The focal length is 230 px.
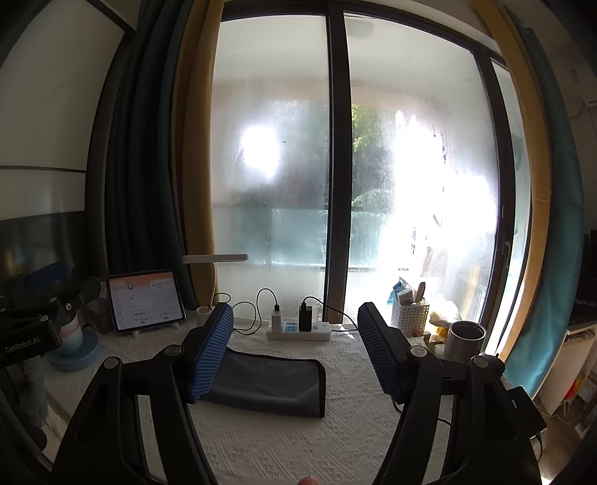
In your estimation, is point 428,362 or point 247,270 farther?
point 247,270

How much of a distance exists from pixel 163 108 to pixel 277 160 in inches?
17.32

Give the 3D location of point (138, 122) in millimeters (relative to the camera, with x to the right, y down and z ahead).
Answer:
(-540, -420, 569)

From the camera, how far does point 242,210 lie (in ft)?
2.681

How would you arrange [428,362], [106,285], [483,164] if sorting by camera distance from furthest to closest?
1. [483,164]
2. [106,285]
3. [428,362]

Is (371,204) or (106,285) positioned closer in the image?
(106,285)

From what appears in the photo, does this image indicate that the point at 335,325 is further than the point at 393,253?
No

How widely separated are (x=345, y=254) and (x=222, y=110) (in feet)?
2.341

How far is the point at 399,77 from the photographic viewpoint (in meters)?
0.675

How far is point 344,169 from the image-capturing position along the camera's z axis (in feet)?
2.417

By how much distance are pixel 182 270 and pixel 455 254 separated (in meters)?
1.049

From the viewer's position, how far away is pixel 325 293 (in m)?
0.822

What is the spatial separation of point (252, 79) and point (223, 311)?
0.934 meters

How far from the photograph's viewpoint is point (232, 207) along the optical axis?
0.815 metres

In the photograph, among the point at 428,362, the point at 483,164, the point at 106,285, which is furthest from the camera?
the point at 483,164

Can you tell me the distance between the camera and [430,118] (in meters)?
0.702

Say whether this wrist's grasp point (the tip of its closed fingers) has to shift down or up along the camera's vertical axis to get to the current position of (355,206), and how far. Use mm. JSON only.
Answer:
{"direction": "up", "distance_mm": 169}

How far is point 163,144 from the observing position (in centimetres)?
55.9

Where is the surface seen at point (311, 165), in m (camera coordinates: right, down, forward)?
(0.057, -0.281, 0.785)

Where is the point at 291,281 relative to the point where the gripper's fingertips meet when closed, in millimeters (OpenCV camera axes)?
(-18, 102, 731)

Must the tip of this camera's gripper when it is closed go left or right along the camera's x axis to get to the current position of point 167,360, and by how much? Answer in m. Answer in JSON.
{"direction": "left", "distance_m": 0.049}

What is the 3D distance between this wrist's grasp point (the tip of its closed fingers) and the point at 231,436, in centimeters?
35.3

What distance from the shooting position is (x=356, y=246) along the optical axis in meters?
0.795

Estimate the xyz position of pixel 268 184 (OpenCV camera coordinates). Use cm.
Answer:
(-9.7, -21.4, 80.0)

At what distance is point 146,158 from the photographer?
62.4 cm

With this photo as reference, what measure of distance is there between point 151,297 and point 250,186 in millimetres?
511

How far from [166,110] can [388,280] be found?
3.157 ft
